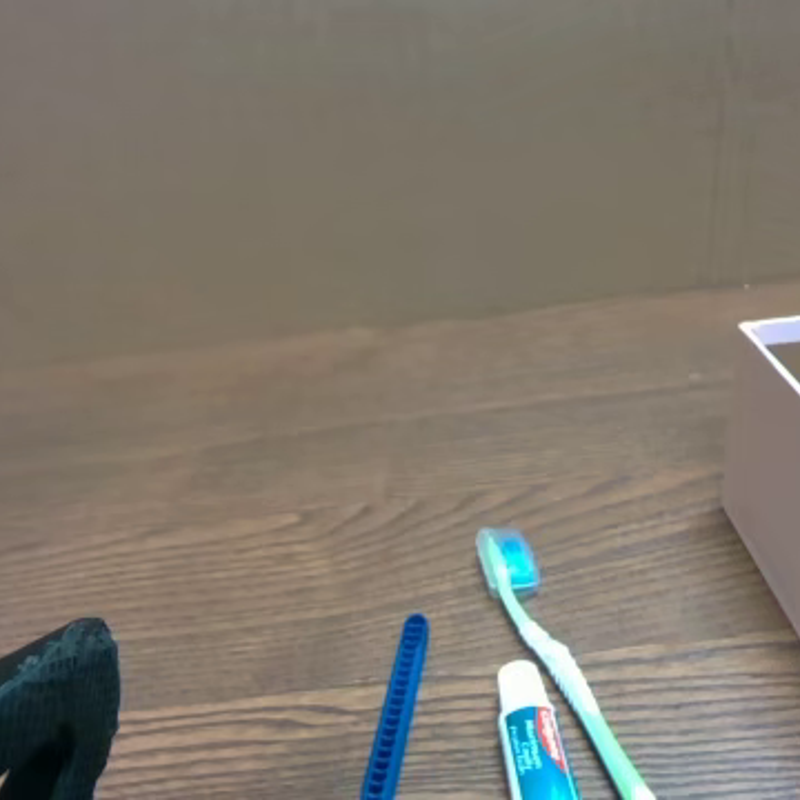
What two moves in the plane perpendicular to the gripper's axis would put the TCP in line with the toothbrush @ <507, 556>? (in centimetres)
Right 1.4 centimetres, down 13.9 centimetres.
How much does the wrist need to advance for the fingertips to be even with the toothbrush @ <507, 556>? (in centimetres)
19.9 centimetres.
